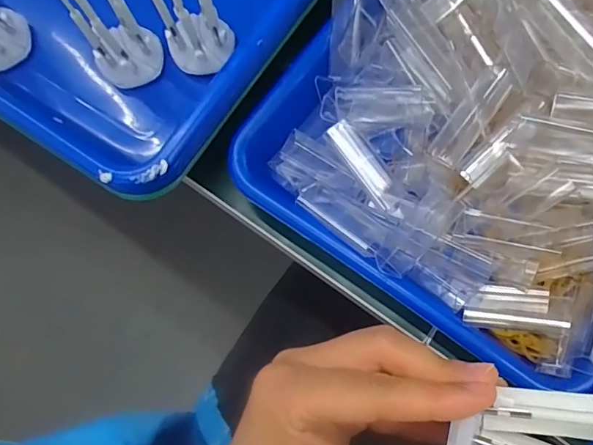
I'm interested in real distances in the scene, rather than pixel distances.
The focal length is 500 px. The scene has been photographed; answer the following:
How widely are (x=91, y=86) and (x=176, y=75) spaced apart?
0.076 meters

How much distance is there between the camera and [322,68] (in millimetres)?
328

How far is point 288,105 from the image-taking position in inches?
12.73

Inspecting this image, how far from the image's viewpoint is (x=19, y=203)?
4.565 feet

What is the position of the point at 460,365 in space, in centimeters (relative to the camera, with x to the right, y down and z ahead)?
(6.6, 5.8, 19.0)

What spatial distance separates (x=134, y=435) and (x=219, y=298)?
4.088 feet

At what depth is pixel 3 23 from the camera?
339 mm

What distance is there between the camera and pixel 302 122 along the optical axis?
0.328 m

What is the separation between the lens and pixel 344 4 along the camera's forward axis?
1.030 ft

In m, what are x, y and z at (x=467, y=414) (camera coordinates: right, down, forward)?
(0.064, 0.072, 0.174)

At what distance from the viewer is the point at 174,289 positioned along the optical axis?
56.99 inches

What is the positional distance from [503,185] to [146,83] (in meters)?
0.225

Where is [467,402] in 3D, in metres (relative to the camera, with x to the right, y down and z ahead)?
(0.064, 0.067, 0.175)

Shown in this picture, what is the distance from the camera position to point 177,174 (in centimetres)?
30.7

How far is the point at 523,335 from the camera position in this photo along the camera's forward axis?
26.9cm
